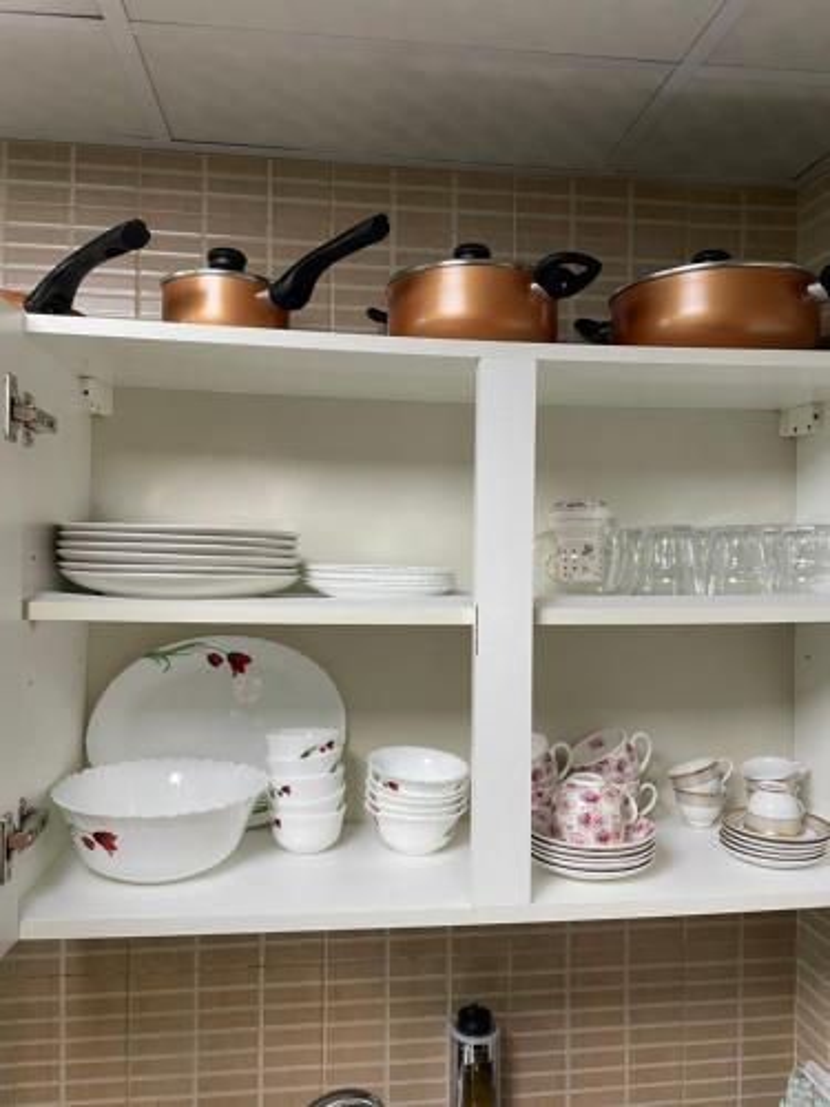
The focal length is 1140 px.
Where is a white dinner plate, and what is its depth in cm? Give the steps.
Location: (211, 702)
Edges: (89, 720), (333, 683)
Size in the image = √((333 − 89)² + (720 − 683)²) = 247 px
True size ≈ 32.0 cm
Distance from the camera = focal length × true size / size in the image = 1140 × 32.0 / 247 = 147.7 cm
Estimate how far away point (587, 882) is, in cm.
130.9
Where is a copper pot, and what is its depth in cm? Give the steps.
Location: (483, 297)
Edges: (368, 311), (598, 273)
Size in the image = √((598 − 368)² + (311 − 273)²) = 233 px
True size ≈ 25.9 cm
Distance from the camera = focal length × true size / size in the image = 1140 × 25.9 / 233 = 126.7 cm
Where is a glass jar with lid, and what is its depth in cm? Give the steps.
Location: (574, 547)
Edges: (558, 590), (592, 501)
Size in the image = √((592 − 558)² + (590 − 501)²) = 95 px
True size ≈ 11.7 cm
Distance from the camera = focal length × true size / size in the image = 1140 × 11.7 / 95 = 140.4 cm
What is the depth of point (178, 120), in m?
1.424
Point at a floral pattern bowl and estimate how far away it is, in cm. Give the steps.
Location: (158, 815)
Edges: (69, 826), (253, 804)
Size in the image = √((253 − 69)² + (826 − 804)²) = 185 px
True size ≈ 20.7 cm
Distance from the camera = focal length × true size / size in the image = 1140 × 20.7 / 185 = 127.6 cm
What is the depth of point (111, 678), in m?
1.481
